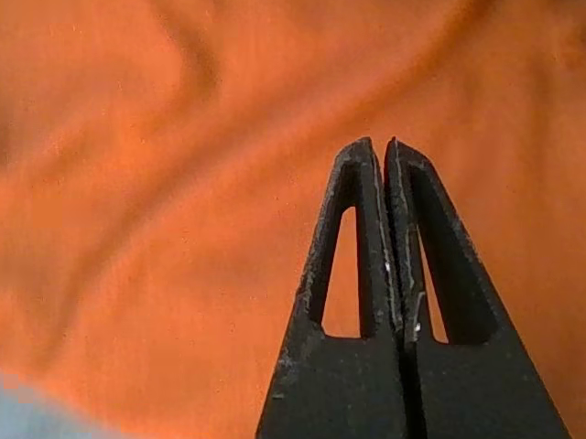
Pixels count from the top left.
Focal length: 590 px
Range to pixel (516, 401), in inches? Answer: 3.0 inches
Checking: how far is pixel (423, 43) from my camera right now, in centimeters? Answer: 19.6 centimeters
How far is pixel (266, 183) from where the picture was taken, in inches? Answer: 8.4 inches
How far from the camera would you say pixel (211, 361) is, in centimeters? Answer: 23.5 centimeters
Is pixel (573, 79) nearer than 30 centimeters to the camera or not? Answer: Yes
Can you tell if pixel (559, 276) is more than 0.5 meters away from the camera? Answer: No
